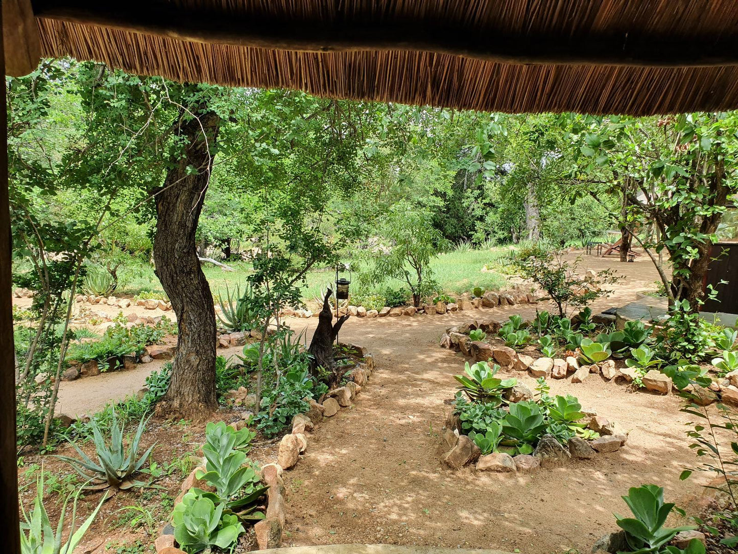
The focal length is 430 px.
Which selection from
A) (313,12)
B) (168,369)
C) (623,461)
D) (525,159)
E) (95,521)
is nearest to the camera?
(313,12)

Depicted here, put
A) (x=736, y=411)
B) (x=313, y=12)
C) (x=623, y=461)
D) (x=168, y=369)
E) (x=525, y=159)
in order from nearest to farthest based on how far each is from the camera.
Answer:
1. (x=313, y=12)
2. (x=623, y=461)
3. (x=736, y=411)
4. (x=168, y=369)
5. (x=525, y=159)

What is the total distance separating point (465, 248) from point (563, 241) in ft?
25.6

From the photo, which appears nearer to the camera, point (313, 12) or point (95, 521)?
point (313, 12)

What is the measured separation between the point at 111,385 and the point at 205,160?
308cm

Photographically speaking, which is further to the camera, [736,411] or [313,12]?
[736,411]

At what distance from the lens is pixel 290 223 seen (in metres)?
4.08

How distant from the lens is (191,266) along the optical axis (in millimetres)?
3908

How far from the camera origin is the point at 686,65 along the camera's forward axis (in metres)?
1.28

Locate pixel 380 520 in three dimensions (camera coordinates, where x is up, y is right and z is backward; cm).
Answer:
(-137, 7, -241)

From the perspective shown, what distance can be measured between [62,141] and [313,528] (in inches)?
268

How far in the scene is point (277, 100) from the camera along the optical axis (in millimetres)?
3266

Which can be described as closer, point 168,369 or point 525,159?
point 168,369

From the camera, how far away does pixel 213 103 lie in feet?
9.93

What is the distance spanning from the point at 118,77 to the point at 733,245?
265 inches

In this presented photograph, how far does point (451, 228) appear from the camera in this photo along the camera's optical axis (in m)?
18.9

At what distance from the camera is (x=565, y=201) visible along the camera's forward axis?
659 cm

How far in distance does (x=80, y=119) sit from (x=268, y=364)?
307cm

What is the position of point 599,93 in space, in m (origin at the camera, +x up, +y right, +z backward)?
(0.64, 0.80, -1.49)

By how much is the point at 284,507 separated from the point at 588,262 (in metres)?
11.9

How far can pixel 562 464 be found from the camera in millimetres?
2945

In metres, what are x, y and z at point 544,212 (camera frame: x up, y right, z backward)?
(0.98, 2.69, -6.55)

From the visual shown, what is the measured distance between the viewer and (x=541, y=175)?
6.05 m
